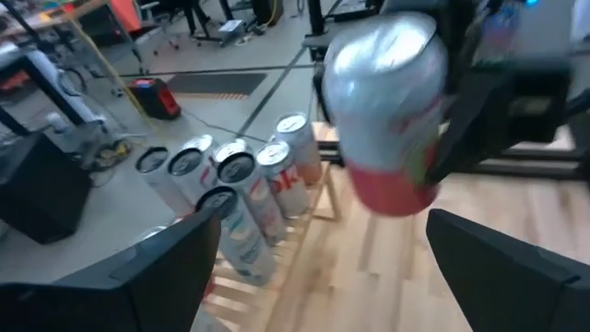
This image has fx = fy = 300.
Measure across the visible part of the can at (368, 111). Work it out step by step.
Physical size ≈ 6.1 cm
Edges: (328, 108), (441, 117)
Apparent size = √((441 − 328)² + (117 − 108)²) = 113 px
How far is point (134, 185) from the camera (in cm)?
236.2
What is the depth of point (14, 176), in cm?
179.6
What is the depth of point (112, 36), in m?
3.760
